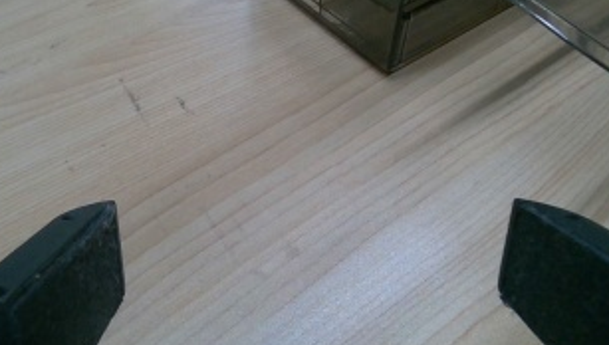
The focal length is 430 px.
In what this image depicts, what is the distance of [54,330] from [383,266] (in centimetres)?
12.8

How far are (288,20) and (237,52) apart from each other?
0.040 m

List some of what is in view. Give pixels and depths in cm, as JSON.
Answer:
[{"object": "drawer", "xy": [598, 4], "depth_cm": 14.0}]

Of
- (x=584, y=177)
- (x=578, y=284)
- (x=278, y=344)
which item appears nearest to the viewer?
(x=578, y=284)

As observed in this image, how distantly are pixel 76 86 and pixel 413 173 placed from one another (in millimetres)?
184

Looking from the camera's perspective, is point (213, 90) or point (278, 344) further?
point (213, 90)

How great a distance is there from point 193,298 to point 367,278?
0.068 meters

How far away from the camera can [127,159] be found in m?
0.200

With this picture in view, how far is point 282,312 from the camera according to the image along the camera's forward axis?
0.522 feet

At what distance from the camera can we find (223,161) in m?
0.200

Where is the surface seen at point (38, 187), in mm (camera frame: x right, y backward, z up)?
(-125, -190, -7)

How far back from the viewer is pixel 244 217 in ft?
0.600

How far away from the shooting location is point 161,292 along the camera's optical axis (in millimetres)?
163

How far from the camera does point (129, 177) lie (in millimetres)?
194

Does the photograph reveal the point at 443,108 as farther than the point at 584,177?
Yes

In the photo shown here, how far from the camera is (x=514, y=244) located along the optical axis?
3.76 inches

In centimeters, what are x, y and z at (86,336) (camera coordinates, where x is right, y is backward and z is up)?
(-4.1, -7.5, -3.1)

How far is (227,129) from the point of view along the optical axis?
0.211m
